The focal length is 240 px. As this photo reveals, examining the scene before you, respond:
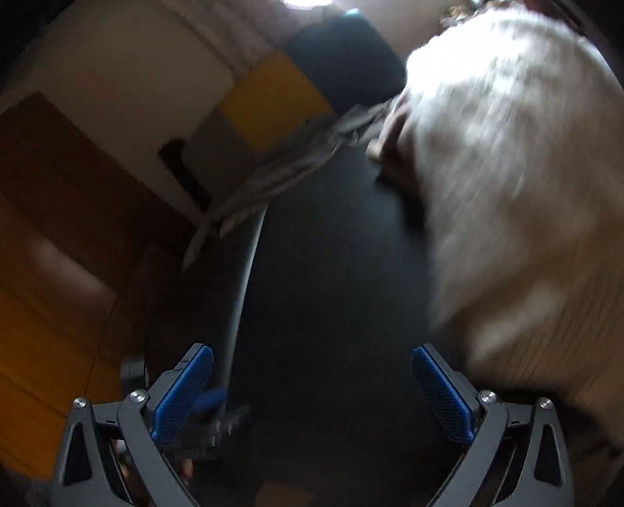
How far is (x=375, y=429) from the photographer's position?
15.6 cm

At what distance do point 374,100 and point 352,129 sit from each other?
0.792 feet

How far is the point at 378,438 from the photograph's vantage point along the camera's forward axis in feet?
0.490

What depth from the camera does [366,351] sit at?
206 mm

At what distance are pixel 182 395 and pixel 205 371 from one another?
2.9 cm

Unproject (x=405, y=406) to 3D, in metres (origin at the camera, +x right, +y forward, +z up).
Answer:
(0.072, 0.153, -0.107)

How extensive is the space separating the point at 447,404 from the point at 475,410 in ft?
0.052

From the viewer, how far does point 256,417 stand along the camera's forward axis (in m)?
0.236

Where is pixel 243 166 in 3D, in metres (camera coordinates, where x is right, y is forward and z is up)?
(-0.313, 0.985, 0.468)

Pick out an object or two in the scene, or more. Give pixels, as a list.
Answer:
- blurred cream sweater (518,175)
- seat (332,293)
- wooden floor (46,312)

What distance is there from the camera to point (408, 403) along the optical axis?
0.153 metres

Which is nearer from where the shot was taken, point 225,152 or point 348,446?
point 348,446

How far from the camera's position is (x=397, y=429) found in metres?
0.145

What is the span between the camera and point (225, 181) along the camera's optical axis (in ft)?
3.438

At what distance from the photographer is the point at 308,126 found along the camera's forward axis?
774 mm

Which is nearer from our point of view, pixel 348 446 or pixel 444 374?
pixel 444 374

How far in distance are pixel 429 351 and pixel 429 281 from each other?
0.385 feet

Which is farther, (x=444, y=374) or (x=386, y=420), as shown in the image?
(x=386, y=420)
